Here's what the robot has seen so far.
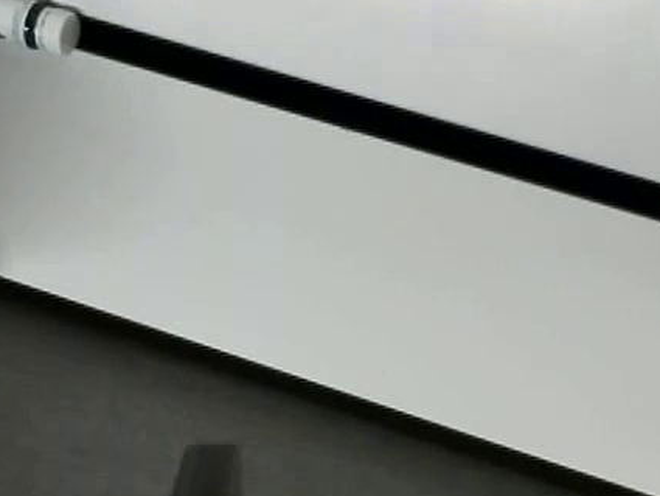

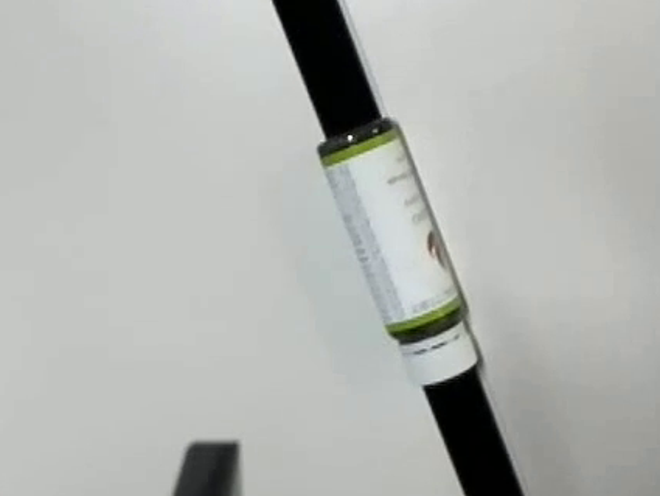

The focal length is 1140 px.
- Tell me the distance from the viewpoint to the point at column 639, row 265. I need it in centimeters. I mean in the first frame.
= 54.7
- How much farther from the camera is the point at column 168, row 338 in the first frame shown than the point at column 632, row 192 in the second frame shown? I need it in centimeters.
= 34.1
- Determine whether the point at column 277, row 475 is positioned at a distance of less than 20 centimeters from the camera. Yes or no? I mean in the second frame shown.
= no
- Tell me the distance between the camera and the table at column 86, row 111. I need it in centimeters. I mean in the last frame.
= 36.5
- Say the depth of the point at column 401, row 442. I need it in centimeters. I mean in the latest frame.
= 36.4
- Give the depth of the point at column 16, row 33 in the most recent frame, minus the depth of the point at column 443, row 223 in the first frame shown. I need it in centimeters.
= -20.8
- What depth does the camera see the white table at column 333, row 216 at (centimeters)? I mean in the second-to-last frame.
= 59.2
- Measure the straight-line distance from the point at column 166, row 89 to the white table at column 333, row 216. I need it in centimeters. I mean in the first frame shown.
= 10.6
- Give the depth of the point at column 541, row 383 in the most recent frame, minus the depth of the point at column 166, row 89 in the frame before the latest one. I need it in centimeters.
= -23.7
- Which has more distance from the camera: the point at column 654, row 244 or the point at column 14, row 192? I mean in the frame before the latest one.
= point at column 14, row 192
